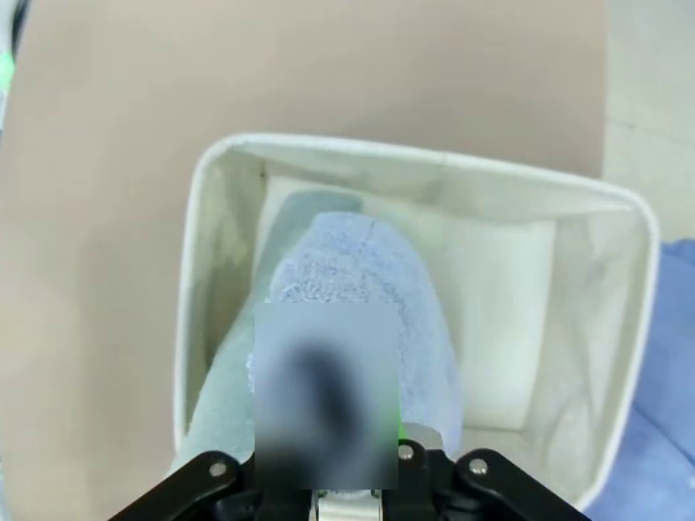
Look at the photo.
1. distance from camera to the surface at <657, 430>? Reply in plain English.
Maybe 0.355 meters.
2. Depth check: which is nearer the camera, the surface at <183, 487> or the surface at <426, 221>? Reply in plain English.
The surface at <183, 487> is the nearer one.
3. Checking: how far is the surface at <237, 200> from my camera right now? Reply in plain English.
It's roughly 0.323 meters from the lens.
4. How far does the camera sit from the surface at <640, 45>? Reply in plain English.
1.201 meters, roughly.
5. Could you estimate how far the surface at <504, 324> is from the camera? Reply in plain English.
Looks like 0.387 meters.
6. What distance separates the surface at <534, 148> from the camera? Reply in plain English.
0.383 meters or so.
